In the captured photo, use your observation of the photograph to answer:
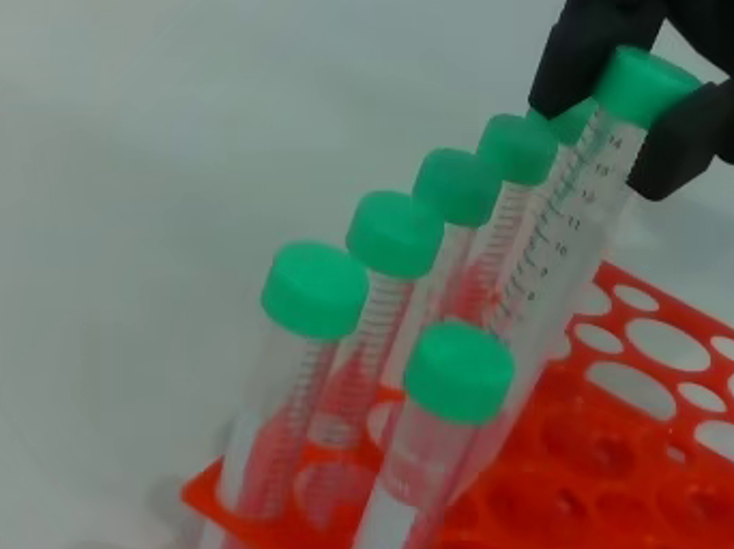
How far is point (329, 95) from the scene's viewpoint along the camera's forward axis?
0.61 meters

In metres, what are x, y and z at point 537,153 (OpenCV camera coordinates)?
(0.045, -0.032, 0.351)

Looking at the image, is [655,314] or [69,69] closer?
[655,314]

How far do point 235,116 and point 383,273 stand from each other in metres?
0.29

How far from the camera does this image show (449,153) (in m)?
0.33

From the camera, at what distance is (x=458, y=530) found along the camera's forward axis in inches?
11.98

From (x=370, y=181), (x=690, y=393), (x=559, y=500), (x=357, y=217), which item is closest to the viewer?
(x=357, y=217)

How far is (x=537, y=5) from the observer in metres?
0.80

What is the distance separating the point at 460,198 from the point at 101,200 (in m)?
0.20

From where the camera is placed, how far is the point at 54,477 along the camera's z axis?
357 millimetres

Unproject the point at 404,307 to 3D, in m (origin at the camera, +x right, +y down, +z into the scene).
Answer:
(0.009, 0.008, 0.308)

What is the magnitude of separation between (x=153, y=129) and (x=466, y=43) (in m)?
0.24

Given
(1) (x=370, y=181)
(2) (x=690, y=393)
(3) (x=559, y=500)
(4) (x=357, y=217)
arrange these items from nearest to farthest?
(4) (x=357, y=217), (3) (x=559, y=500), (2) (x=690, y=393), (1) (x=370, y=181)

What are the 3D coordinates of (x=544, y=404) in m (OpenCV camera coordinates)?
(0.051, 0.037, 0.374)

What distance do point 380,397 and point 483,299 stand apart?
0.06m

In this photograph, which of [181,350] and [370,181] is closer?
[181,350]

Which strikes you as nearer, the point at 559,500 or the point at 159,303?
the point at 559,500

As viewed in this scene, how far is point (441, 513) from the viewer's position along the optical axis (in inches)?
10.78

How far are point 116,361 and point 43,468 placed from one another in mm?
56

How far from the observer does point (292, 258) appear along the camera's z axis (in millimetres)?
266

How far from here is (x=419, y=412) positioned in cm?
25.8

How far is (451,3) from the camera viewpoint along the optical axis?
0.76 meters

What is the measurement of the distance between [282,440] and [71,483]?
9.8 centimetres
